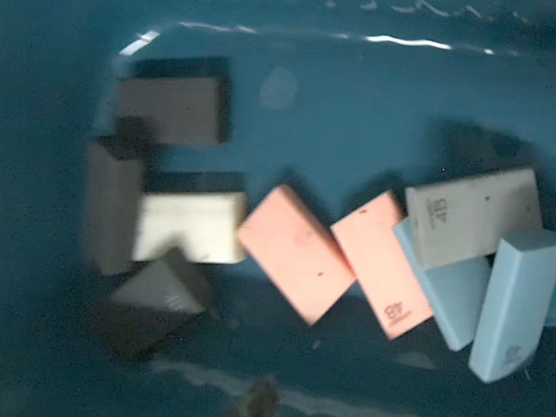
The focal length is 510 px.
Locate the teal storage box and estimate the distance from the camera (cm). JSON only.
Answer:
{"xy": [20, 4], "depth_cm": 18.5}

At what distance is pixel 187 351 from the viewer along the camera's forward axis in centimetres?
23.0

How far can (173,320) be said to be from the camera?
216 millimetres

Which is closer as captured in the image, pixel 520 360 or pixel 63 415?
pixel 520 360

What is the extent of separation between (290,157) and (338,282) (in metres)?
0.048

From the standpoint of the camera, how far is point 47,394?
21.7 centimetres

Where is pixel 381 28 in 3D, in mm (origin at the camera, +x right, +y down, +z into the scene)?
(38, -61, 177)

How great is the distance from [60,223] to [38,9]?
75mm

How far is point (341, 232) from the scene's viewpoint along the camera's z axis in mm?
187

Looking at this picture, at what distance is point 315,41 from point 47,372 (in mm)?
146

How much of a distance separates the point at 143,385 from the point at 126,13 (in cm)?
13.2

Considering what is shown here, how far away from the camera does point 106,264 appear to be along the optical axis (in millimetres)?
221

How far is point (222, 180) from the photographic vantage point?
215mm

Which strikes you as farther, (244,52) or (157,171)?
(157,171)

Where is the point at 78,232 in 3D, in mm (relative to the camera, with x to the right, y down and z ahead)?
(-73, 6, 232)

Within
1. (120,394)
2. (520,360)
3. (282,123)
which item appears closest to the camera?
(520,360)

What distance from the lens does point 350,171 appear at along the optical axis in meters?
0.193

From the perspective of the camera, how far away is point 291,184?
0.669 feet
